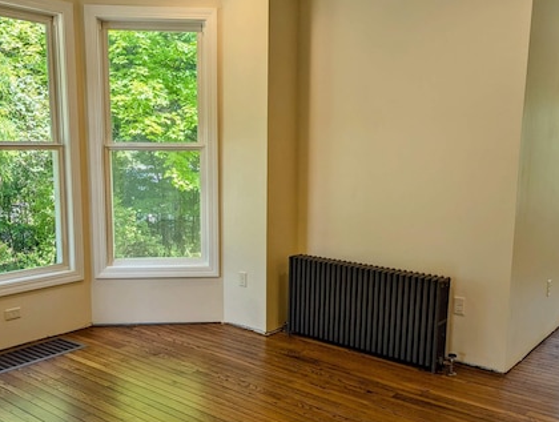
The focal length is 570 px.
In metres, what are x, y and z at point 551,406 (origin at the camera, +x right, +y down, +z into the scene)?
(1.48, 1.07, 3.18)

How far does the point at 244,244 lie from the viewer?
429 centimetres

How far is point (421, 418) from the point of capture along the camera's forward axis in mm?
2983

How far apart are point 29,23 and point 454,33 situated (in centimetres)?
277

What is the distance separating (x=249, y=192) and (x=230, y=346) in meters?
1.13

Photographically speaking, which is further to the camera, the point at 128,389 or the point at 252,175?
the point at 252,175

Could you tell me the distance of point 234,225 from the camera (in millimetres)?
4332

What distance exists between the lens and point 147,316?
4.39 metres

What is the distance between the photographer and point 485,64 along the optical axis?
355 cm

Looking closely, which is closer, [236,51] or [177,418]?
[177,418]

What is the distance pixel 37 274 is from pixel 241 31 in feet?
7.45

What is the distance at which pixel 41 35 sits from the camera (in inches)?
154

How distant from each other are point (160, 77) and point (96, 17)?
1.97 feet

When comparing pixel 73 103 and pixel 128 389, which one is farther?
pixel 73 103

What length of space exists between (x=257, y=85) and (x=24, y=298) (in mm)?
2230

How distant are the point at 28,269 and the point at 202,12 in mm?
2239

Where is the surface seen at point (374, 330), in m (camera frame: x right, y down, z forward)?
(0.64, 0.81, 3.86)

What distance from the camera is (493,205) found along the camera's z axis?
357 centimetres

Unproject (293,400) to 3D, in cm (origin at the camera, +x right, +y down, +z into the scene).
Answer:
(8, 106, 315)

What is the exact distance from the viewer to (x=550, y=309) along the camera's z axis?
14.3 ft

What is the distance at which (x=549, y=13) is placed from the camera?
365 cm
